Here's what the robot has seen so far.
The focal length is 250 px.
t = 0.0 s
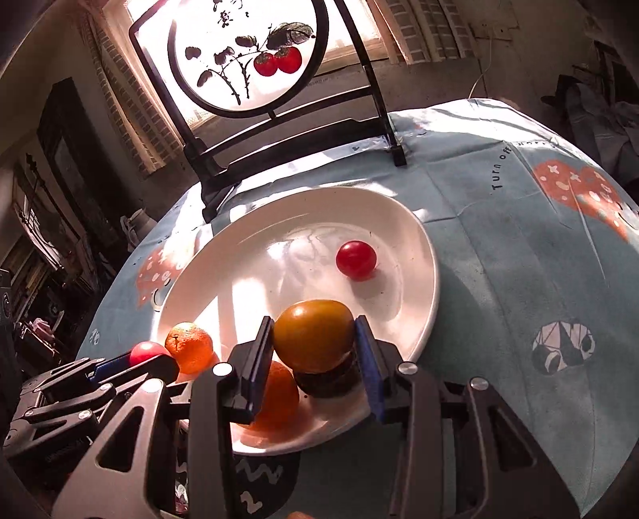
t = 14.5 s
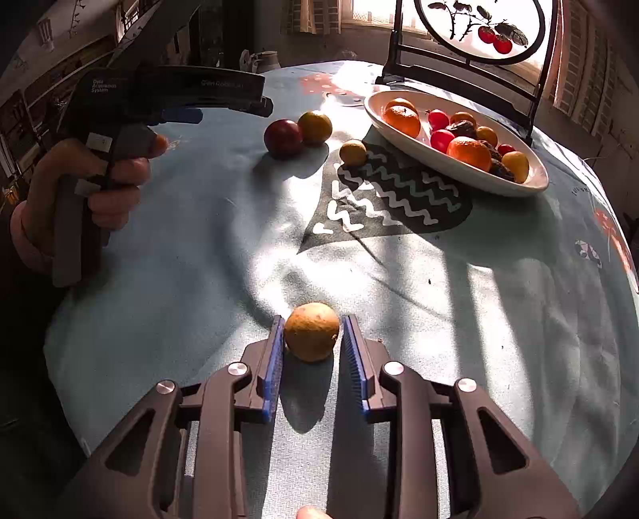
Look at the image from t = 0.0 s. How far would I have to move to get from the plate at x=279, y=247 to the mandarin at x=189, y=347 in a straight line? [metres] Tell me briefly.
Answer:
Roughly 0.138 m in a straight line.
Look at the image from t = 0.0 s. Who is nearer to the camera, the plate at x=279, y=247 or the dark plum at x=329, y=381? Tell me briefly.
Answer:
The dark plum.
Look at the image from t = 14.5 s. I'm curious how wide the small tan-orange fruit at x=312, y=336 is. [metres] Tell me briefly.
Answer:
Just about 0.025 m.
